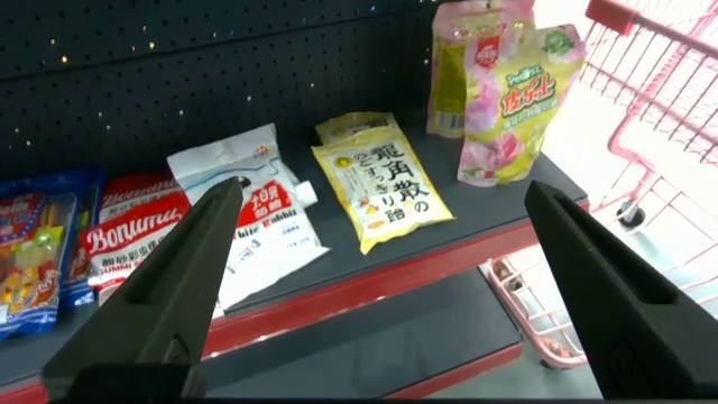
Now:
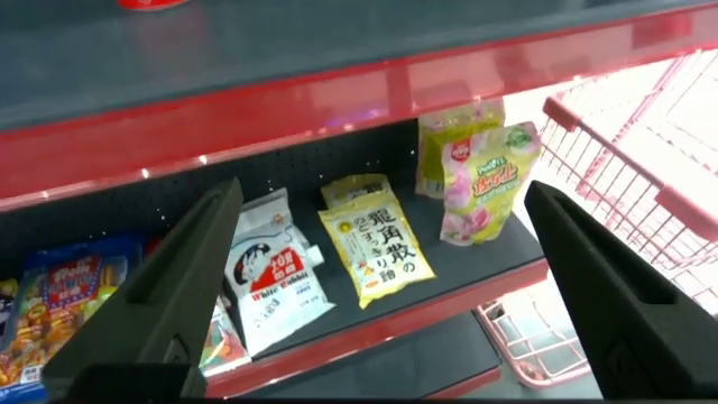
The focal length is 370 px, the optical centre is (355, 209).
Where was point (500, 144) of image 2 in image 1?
[535, 49]
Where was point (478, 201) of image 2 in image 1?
[507, 123]
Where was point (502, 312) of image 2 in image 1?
[520, 285]
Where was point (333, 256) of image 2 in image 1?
[329, 195]
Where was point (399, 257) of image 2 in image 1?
[410, 195]
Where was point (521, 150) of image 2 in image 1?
[560, 58]
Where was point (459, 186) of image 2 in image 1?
[484, 100]
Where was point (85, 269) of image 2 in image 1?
[23, 207]
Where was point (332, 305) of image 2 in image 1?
[326, 249]
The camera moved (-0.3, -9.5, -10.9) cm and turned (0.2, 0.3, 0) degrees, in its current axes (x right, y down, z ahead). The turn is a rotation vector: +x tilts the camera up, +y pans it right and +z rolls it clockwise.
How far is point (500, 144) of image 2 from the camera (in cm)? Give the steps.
Same point in image 1: (535, 49)
Lens distortion: small
Without the rotation = (535, 49) rotated by (-0.2, -0.3, 0) degrees = (532, 51)
Disparity in y = 51 - 144 = -93 px
Pixels from centre = 51 - 209 = -158 px
Depth = (focal length · move down - pixels from centre · move ahead) / disparity = (370 · (-9.5) - (-158) · (-10.9)) / (-93) = (-3515 - 1722.2) / (-93) = -5237.2 / (-93) = 56.3 cm
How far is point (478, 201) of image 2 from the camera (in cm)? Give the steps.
Same point in image 1: (507, 123)
Lens distortion: small
Without the rotation = (507, 123) rotated by (-0.2, -0.3, 0) degrees = (505, 125)
Disparity in y = 125 - 201 = -76 px
Pixels from centre = 125 - 209 = -84 px
Depth = (focal length · move down - pixels from centre · move ahead) / disparity = (370 · (-9.5) - (-84) · (-10.9)) / (-76) = (-3515 - 915.6) / (-76) = -4430.6 / (-76) = 58.3 cm
